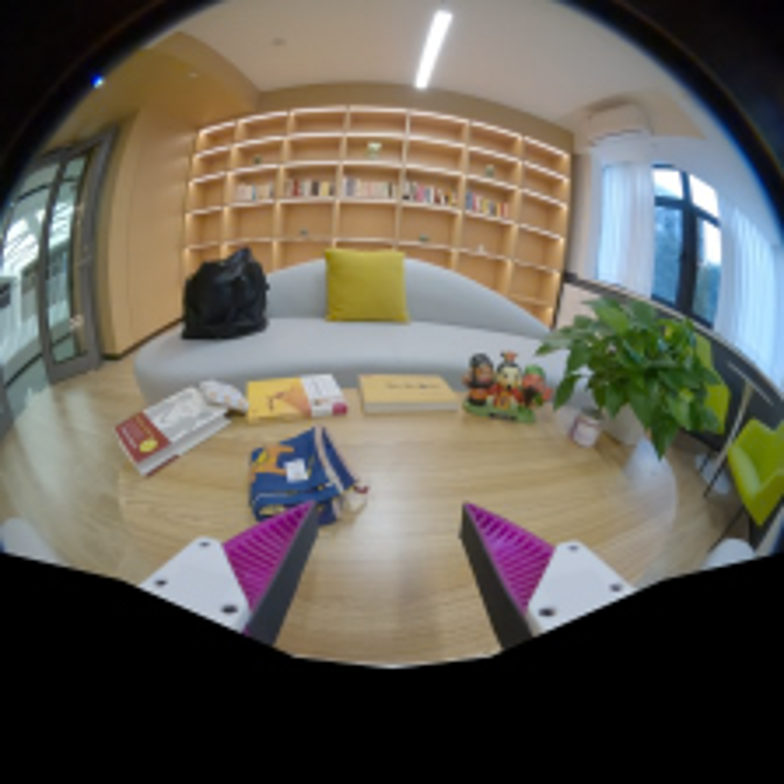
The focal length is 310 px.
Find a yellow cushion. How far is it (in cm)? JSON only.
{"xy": [362, 285], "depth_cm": 139.5}
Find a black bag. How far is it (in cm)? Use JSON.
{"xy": [225, 299], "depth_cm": 98.5}
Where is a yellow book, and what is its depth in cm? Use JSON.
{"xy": [379, 393], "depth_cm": 64.6}
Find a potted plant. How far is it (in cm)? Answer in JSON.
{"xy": [642, 362], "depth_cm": 44.9}
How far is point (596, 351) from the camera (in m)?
0.560
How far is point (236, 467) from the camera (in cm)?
42.8
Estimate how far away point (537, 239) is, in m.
2.781
